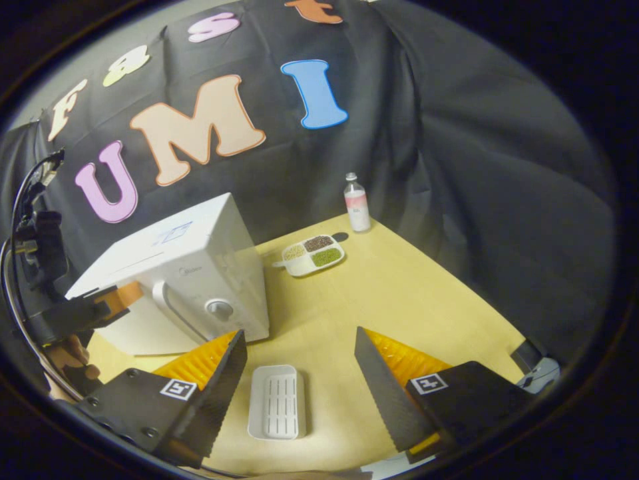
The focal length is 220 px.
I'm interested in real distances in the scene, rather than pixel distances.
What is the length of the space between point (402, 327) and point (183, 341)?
38.5 centimetres

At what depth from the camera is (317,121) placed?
0.537 m

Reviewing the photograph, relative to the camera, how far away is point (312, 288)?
0.444 m

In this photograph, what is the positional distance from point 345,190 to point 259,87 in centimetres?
42.6

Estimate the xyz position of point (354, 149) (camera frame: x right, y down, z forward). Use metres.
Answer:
(0.115, -0.321, 0.604)

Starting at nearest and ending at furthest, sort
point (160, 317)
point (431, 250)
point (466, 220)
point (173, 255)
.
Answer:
point (173, 255) → point (160, 317) → point (466, 220) → point (431, 250)

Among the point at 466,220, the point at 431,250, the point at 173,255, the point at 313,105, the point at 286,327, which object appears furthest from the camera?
the point at 431,250

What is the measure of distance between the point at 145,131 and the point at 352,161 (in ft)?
2.149

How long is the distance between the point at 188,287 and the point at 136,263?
0.335 ft

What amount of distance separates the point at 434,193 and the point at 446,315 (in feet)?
1.936

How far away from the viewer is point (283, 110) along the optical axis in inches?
19.41

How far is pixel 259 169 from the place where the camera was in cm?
55.8

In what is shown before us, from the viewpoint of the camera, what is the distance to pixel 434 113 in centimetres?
53.6

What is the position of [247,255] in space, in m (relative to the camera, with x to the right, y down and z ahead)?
(-0.143, 0.034, 0.403)

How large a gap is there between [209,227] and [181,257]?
0.068 m

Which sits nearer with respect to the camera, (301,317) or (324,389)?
(324,389)

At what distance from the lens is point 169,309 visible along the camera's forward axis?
0.697 feet

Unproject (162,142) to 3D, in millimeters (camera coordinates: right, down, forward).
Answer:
(-438, -327, 420)

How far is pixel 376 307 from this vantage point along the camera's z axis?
35.8cm

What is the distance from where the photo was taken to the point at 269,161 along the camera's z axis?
1.828 feet

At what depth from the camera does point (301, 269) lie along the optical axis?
49.2 cm

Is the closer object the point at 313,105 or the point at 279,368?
the point at 279,368

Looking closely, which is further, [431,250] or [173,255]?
[431,250]
